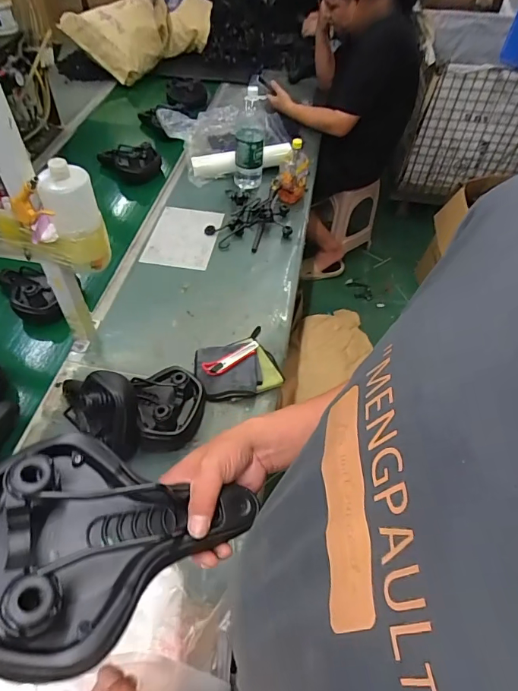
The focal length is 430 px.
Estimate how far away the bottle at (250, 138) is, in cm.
145.6
